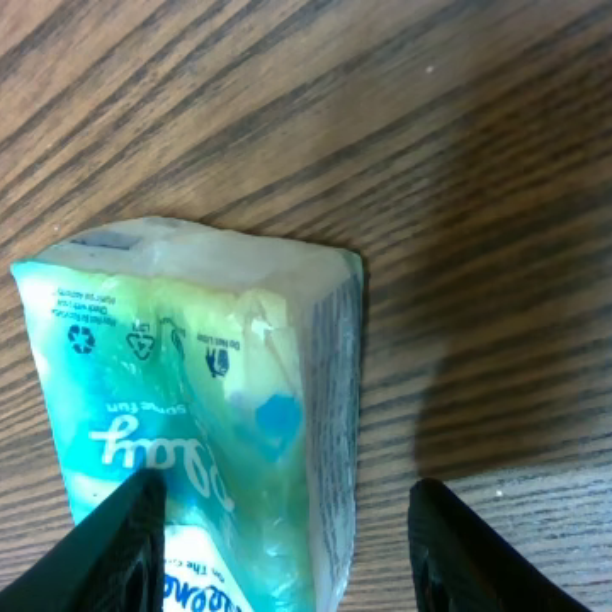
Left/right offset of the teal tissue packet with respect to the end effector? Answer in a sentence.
Relative to the jaws, the side-to-side position of the teal tissue packet is 0.6 inches to the left.
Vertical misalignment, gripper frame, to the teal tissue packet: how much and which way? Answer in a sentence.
In the eye-in-hand camera, the up/down gap between the gripper's aim and the teal tissue packet is 0.9 inches up.
